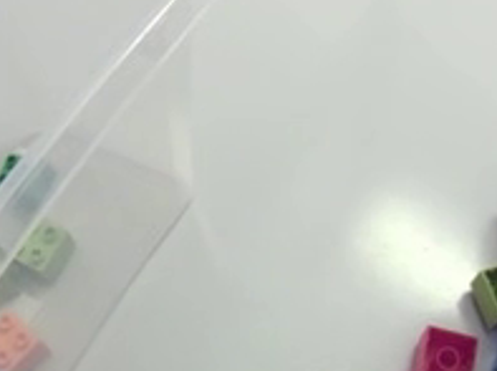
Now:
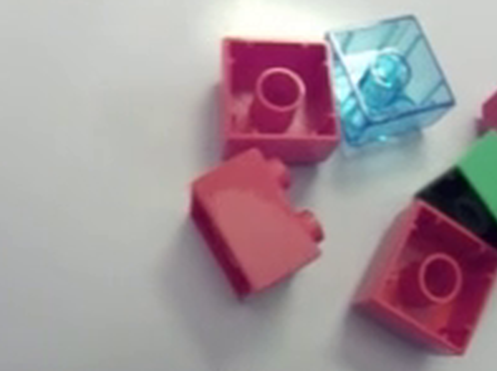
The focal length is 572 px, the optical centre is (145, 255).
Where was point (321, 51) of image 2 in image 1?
[474, 341]
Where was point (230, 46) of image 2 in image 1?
[430, 330]
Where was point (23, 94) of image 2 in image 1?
[309, 334]
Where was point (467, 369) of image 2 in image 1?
out of view
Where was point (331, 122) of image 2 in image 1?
out of view
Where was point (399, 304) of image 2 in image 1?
out of view
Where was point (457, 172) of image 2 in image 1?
out of view
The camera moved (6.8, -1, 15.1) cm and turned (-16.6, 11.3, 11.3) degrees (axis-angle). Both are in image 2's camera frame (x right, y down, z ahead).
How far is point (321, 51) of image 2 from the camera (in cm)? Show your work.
In image 1: (474, 341)
Lens distortion: too large to triangulate
Depth ≈ 15.2 cm
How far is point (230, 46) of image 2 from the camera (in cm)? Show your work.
In image 1: (430, 330)
Lens distortion: too large to triangulate
Depth ≈ 15.3 cm
